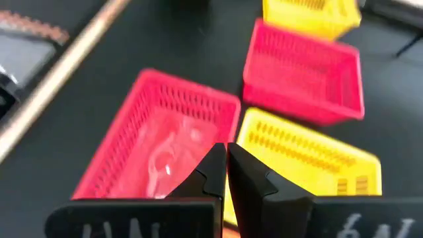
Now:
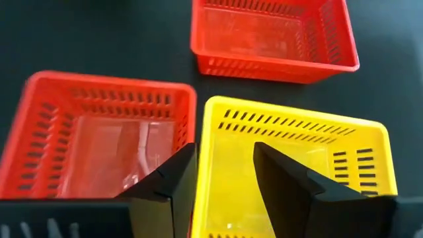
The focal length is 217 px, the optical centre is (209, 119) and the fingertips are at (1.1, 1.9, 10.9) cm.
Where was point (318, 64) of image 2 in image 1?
[332, 106]
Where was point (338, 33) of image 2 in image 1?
[350, 87]
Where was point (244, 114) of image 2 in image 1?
[272, 128]
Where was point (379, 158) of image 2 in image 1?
[371, 189]
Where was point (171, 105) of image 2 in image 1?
[220, 114]
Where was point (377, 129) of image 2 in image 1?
[371, 162]
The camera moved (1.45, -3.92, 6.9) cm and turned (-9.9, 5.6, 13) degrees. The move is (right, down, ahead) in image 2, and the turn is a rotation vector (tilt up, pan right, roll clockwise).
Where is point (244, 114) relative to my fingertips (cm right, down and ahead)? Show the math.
Match in image 1: (272, 128)
Lens distortion: small
With the camera's turn undone = (272, 128) rotated by (9.9, -5.6, -13) degrees = (247, 79)
Disparity in y = 79 - 114 = -35 px
Pixels from centre = 79 - 119 = -40 px
Depth = (focal length × move down - pixels from centre × move ahead) / disparity = (217 × (-3.92) - (-40) × 6.9) / (-35) = (-850.64 - (-276)) / (-35) = -574.64 / (-35) = 16.4 cm
Right of the camera = (x - centre x) × depth / focal length = (244 - 209) × 16.4 / 217 = 2.6 cm
Down from the camera = (y - centre y) × depth / focal length = (114 - 119) × 16.4 / 217 = -0.4 cm
From the fingertips = (right, down, depth) - fingertips = (2.6, -0.4, 16.4) - (1.1, 1.9, 10.9) = (1.5, -2.3, 5.5) cm
Between the fingers? no
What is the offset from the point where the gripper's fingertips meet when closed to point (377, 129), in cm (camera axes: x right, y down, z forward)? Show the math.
Match in image 1: (371, 162)
Lens distortion: small
With the camera's turn undone = (371, 162) rotated by (9.9, -5.6, -13) degrees = (341, 90)
Disparity in y = 90 - 129 = -39 px
Pixels from centre = 90 - 119 = -29 px
Depth = (focal length × move down - pixels from centre × move ahead) / disparity = (217 × (-3.92) - (-29) × 6.9) / (-39) = (-850.64 - (-200.1)) / (-39) = -650.54 / (-39) = 16.7 cm
Right of the camera ≈ 13.1 cm
Down from the camera ≈ 0.8 cm
From the fingertips = (right, down, depth) - fingertips = (13.1, 0.8, 16.7) - (1.1, 1.9, 10.9) = (12.0, -1.1, 5.8) cm
Between the fingers? no
